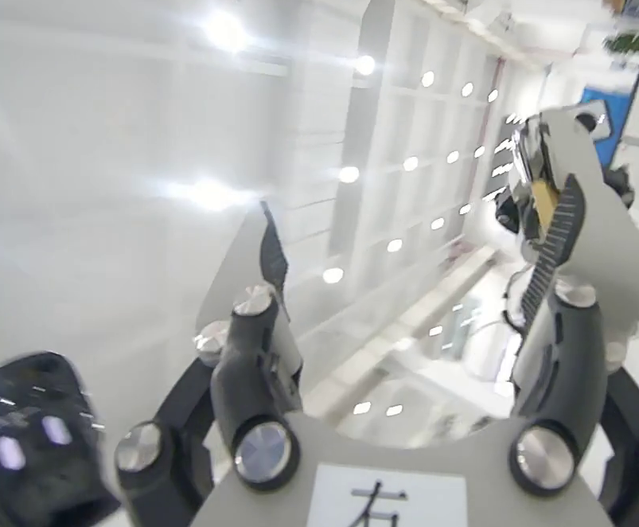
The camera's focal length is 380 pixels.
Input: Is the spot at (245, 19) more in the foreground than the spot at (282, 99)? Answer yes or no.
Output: Yes.
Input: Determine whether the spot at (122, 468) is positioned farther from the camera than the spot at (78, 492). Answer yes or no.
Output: No.
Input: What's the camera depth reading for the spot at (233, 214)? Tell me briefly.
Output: Around 3.75 meters.
